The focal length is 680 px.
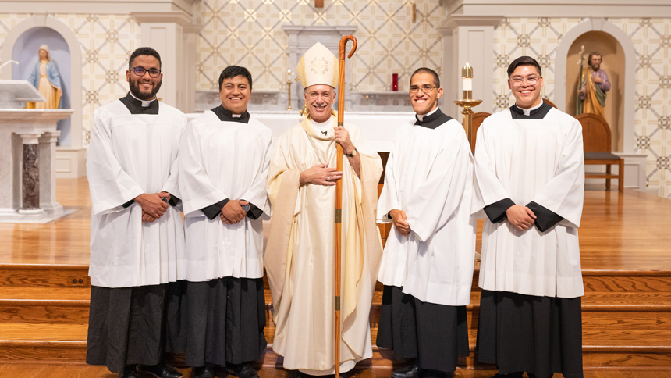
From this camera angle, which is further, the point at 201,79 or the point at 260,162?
the point at 201,79

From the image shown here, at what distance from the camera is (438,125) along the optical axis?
385 centimetres

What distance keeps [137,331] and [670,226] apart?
5325mm

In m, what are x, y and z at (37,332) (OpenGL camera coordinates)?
(-1.94, -0.93, -4.39)

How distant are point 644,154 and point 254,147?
336 inches

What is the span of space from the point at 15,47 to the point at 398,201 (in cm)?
919

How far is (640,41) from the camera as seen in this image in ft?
34.4

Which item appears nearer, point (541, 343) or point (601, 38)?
point (541, 343)

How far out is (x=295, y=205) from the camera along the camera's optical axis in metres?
3.80

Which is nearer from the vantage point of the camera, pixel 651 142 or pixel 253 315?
pixel 253 315

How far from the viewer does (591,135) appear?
9.98m

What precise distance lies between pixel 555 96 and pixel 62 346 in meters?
8.41

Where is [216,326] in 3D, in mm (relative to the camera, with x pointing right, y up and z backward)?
(-675, -777, -3834)

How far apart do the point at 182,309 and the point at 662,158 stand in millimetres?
9138

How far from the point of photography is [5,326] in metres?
4.45

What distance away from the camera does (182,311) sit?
3.94m

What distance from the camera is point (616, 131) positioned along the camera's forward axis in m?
10.9

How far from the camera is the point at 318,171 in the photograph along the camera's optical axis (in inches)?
146

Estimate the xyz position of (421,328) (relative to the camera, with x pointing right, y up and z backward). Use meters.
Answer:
(0.48, -0.78, -3.77)

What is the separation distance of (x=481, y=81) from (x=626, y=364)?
666 cm

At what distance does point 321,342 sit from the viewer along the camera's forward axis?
375 cm
